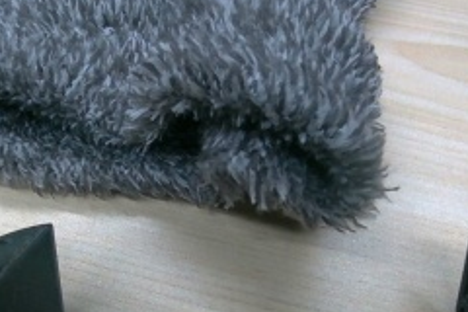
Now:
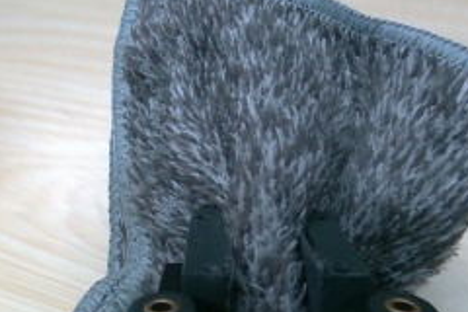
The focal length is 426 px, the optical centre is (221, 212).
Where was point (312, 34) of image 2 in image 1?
out of view
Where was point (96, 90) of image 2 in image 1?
out of view
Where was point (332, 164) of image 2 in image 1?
out of view
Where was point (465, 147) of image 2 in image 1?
out of view
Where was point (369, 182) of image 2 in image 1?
out of view
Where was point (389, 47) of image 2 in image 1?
out of view
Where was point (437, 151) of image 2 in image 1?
out of view
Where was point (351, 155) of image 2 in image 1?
out of view
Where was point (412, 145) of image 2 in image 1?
out of view
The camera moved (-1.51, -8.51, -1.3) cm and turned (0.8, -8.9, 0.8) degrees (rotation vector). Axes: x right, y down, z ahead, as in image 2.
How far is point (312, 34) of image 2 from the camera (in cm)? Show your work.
Same point in image 1: out of view, so can't triangulate
Depth by eye: about 11.1 cm
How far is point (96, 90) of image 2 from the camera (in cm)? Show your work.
Same point in image 1: out of view, so can't triangulate
Depth by eye: about 22.0 cm
